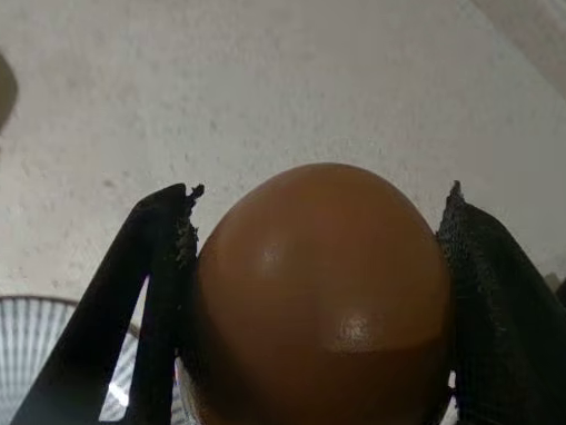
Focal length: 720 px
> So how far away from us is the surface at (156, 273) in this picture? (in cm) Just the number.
10.4
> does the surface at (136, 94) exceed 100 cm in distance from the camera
Nope.
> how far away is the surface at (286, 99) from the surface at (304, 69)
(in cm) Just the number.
2.8
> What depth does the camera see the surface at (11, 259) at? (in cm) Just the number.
37.9
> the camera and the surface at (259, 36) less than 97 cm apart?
Yep.
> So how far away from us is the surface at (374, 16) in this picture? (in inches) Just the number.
20.4
